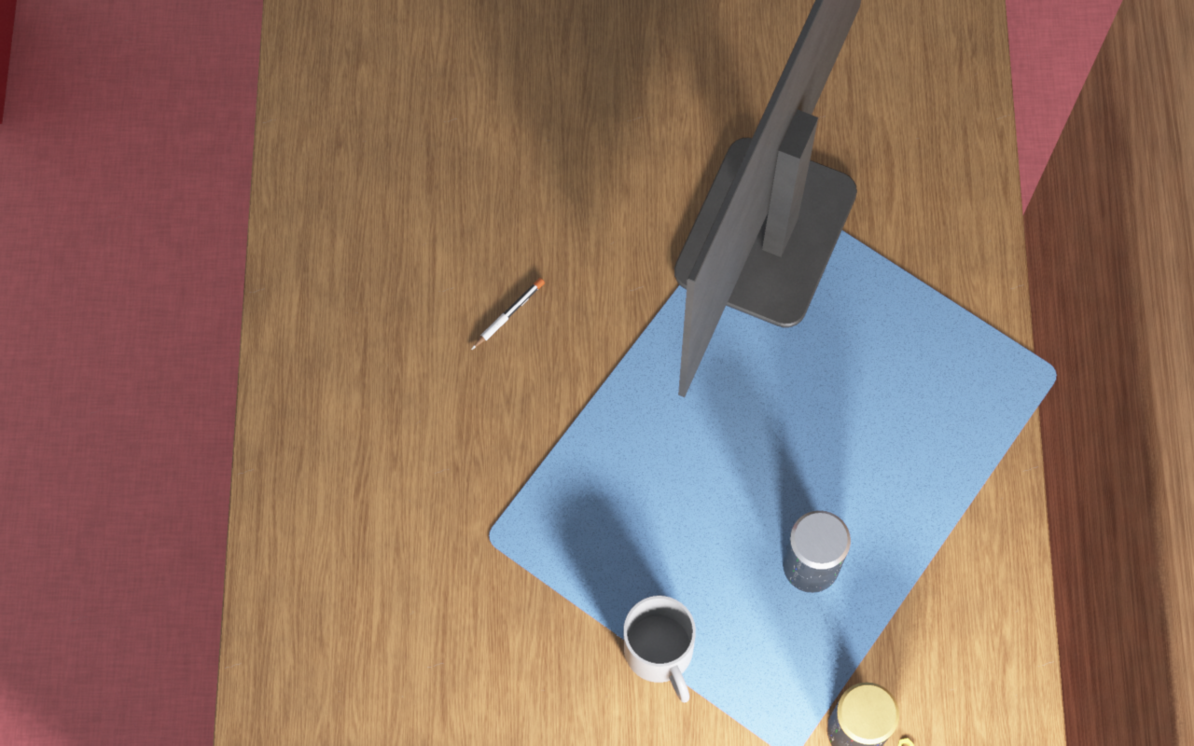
Question: Could you estimate how far the can at column 816, row 551 is from the camera (m)? Roughly is fine. Return JSON.
Answer: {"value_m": 2.1}

Question: What's the camera's distance to the pen at column 509, row 311 (m)? Roughly is fine. Return JSON.
Answer: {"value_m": 2.4}

Question: Tell me how far into the scene the monitor at column 776, row 189 sits, measured from the camera. Give it in m. Roughly is fine. Return JSON.
Answer: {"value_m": 2.2}

